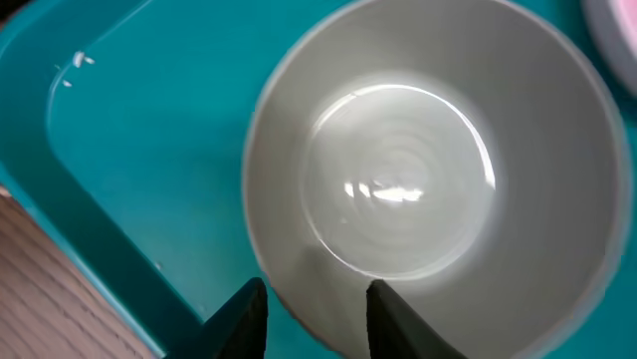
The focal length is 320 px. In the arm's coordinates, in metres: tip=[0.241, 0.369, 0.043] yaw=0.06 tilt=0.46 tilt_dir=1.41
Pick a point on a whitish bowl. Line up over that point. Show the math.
Whitish bowl: at (398, 189)
Spot straight below the gripper: (306, 268)
Offset right in the image ≈ 0.037 m
Offset up in the image ≈ 0.031 m
Image right, in the arm's axes = (cos(yaw), sin(yaw)) = (cos(0.06), sin(0.06)) = (0.998, 0.060)
Image up, in the arm's axes = (-sin(yaw), cos(yaw)) = (-0.060, 0.998)
Move = offset right · image right + offset up · image up = 0.037 · (0.998, 0.060) + 0.031 · (-0.060, 0.998) = (0.035, 0.033) m
Target = tip + move = (0.241, 0.369) + (0.035, 0.033) = (0.276, 0.402) m
Distance to move = √(0.035² + 0.033²) = 0.048 m
Lined up to begin with (within 0.02 m)? 0.048 ≥ 0.02, so no
